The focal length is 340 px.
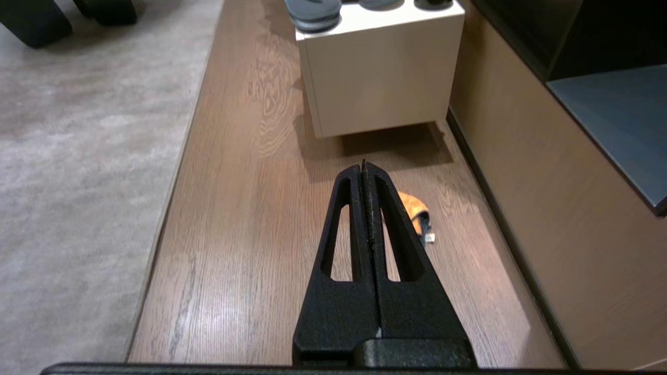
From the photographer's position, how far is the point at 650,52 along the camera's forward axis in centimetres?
56.3

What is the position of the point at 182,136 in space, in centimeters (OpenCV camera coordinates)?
(-52.9, -17.1, 120.4)

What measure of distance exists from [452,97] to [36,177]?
4.650ft

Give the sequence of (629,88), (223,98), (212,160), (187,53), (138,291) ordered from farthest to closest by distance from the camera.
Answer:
(187,53)
(223,98)
(212,160)
(138,291)
(629,88)

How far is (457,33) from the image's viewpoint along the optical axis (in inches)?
30.56

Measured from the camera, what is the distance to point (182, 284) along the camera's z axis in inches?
32.90

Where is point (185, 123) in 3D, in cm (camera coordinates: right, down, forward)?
(-53.9, -22.7, 125.3)

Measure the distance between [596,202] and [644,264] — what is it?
0.355 feet

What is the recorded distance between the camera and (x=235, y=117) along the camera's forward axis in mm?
1245

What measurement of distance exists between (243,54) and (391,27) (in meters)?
0.979

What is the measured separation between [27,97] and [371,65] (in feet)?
5.272

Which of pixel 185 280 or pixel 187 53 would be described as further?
pixel 187 53

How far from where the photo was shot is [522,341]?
2.194 ft

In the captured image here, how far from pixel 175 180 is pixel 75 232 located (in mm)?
309

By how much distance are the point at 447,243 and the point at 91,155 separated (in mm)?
1224

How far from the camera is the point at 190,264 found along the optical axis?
0.868 meters

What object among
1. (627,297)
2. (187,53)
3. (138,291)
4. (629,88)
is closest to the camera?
(627,297)

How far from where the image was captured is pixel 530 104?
2.141ft

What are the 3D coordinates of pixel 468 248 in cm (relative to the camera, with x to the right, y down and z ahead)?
(34.2, 15.8, 81.3)

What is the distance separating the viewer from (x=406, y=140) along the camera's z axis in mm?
1078

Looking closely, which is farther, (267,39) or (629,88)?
(267,39)

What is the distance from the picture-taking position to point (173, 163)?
3.658ft

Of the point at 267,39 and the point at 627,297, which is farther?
the point at 267,39
